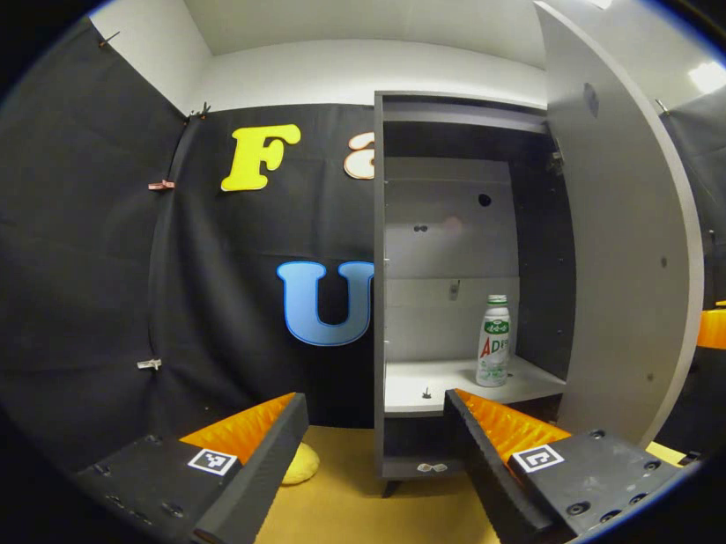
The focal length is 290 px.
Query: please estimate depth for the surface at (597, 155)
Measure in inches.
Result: ~11.9 in
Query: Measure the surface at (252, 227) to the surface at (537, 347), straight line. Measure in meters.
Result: ~0.945 m
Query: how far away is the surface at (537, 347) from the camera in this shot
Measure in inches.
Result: ~21.8 in
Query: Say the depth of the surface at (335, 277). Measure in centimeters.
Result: ~89.3 cm
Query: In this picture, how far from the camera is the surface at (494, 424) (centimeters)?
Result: ~9.9 cm
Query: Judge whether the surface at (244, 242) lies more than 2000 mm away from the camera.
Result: No
